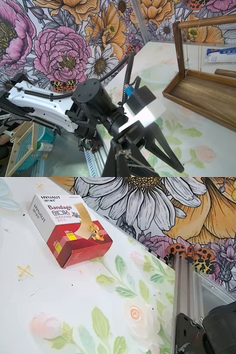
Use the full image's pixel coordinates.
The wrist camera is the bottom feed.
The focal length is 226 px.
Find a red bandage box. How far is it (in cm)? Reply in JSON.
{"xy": [70, 229], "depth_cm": 40.6}
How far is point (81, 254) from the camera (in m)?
0.408
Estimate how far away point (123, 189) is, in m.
0.615
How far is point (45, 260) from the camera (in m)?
0.390
